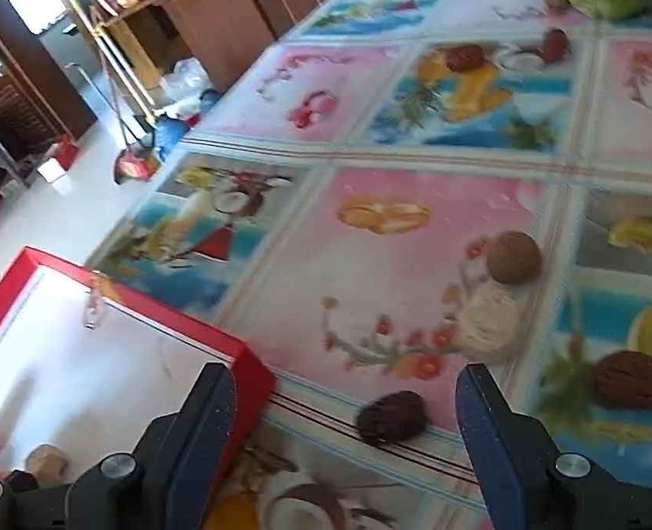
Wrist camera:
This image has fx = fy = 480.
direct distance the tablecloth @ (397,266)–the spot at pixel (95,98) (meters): 4.037
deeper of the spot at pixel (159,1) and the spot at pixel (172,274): spot at pixel (159,1)
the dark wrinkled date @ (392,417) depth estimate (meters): 0.160
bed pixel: no bed in view
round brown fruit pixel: (513,255)
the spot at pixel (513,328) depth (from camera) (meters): 0.156
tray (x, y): (258,383)
